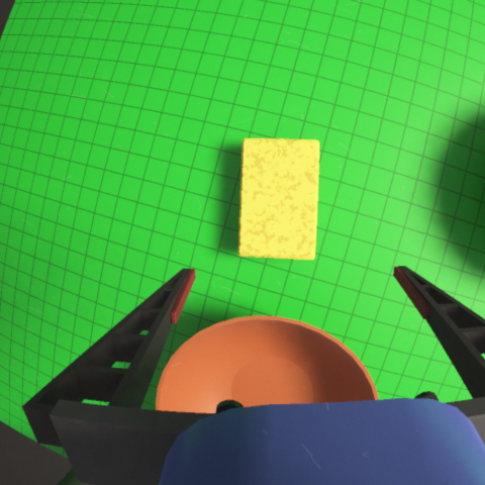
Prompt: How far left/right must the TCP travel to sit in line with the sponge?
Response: left: 0.4 cm

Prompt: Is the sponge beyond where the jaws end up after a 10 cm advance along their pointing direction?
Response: yes

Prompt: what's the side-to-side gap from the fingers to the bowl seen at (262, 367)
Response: left: 1.6 cm

